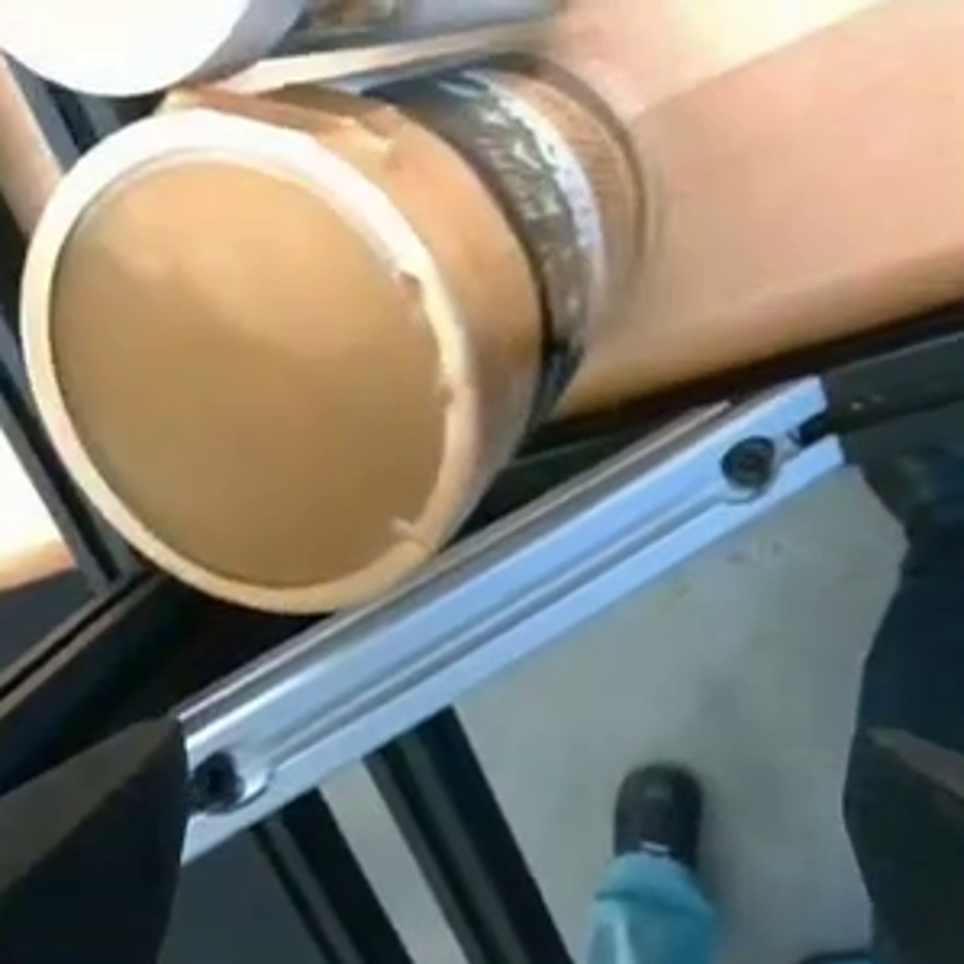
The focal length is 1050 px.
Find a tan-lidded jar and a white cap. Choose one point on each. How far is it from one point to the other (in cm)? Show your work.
Tan-lidded jar: at (333, 259), depth ≈ 10.8 cm
White cap: at (104, 46), depth ≈ 11.0 cm
Gap across the image ≈ 3.4 cm
Depth gap = 11.0 - 10.8 = 0.2 cm
Straight-line distance = √(gap across the image² + depth gap²) = √(3.4² + 0.2²) = 3.4 cm
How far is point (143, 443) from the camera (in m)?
0.130
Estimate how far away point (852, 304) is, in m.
0.194
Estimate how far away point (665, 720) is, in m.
1.244
